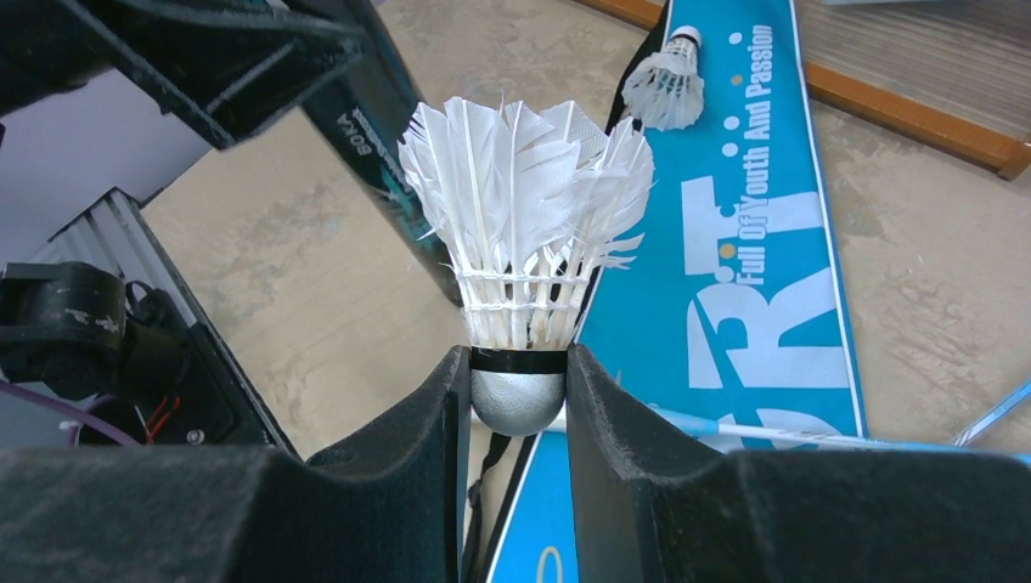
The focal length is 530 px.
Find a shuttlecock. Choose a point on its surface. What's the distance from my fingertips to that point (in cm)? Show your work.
Where the fingertips would meet: pixel (519, 354), depth ≈ 15.0 cm
Shuttlecock: pixel (664, 85), depth ≈ 41.5 cm
Forward = object depth − fingertip depth = 41.5 − 15.0 = 26.5 cm
Right of the fingertips ≈ 11.1 cm
Down from the fingertips ≈ -18.5 cm
Straight-line distance = √(forward² + right² + down²) = √(26.5² + 11.1² + (-18.5)²) = 34.2 cm
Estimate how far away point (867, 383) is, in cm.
35.0
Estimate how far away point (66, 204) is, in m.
0.613
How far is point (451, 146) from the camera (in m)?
0.120
